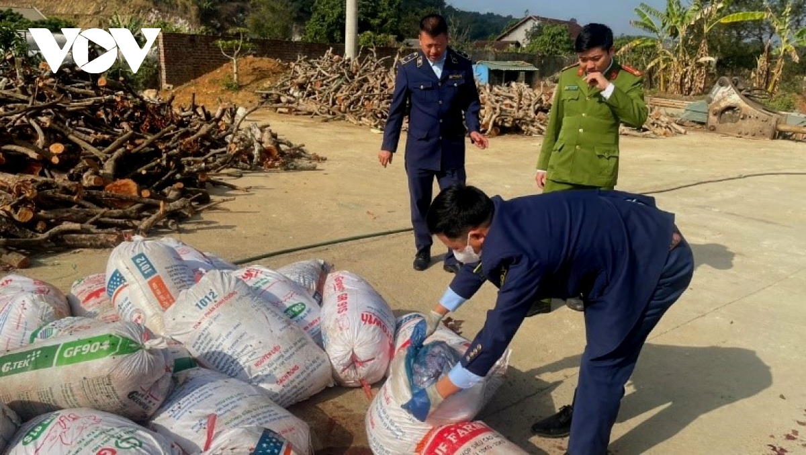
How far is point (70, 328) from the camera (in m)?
2.473
